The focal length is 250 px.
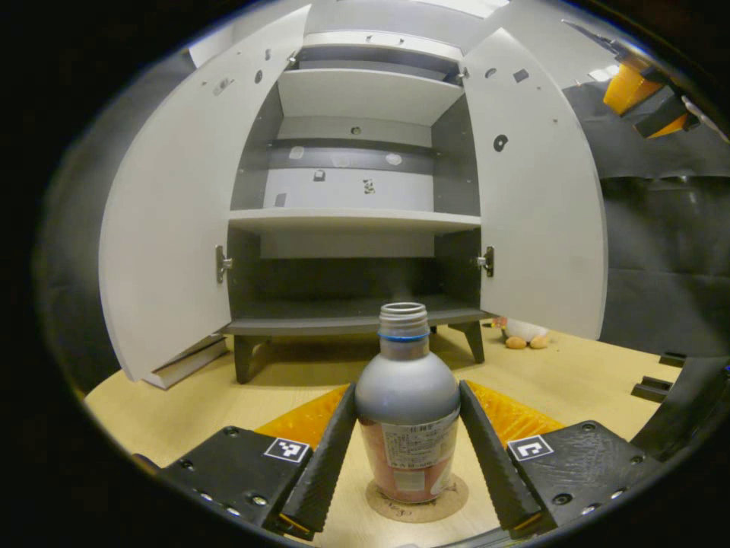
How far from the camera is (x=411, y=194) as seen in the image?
2.145 ft

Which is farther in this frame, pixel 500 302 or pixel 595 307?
pixel 500 302

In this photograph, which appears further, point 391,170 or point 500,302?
point 391,170

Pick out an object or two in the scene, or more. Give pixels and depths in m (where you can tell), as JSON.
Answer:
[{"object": "round cork coaster", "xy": [450, 504]}, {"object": "silver bottle", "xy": [407, 411], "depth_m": 0.096}, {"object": "cabinet", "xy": [351, 221]}]

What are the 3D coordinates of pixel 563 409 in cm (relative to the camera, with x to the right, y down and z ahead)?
(28.5, 23.8, 21.9)

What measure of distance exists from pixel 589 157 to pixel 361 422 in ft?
1.21

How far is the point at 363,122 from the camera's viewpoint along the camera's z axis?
24.54 inches

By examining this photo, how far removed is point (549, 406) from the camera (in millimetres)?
237

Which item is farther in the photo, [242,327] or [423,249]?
[423,249]

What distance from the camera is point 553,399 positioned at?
0.816ft

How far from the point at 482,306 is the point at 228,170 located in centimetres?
50.9

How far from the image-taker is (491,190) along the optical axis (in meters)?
0.37

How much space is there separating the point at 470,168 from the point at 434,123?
1.104 ft

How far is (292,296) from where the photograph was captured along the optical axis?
590mm

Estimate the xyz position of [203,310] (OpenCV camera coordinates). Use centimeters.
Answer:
(-21.3, 5.1, 26.2)

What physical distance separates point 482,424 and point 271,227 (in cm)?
47.3

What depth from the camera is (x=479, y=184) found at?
0.40 metres

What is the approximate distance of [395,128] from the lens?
0.64m
